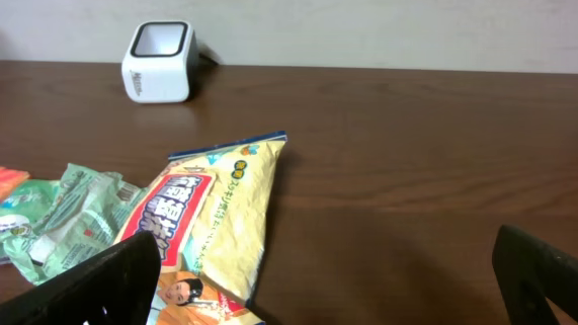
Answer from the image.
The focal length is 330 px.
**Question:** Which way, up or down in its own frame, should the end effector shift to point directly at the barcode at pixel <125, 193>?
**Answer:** down

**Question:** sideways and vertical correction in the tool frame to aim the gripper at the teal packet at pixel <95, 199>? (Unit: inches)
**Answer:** 7.3 in left, 3.2 in down

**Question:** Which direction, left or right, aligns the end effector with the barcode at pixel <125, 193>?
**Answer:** left

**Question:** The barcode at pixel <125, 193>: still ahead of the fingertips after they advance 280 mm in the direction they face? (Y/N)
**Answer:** N

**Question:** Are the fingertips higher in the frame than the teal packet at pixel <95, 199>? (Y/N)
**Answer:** N

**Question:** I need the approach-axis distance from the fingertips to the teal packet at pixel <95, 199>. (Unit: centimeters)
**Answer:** 14.8 cm

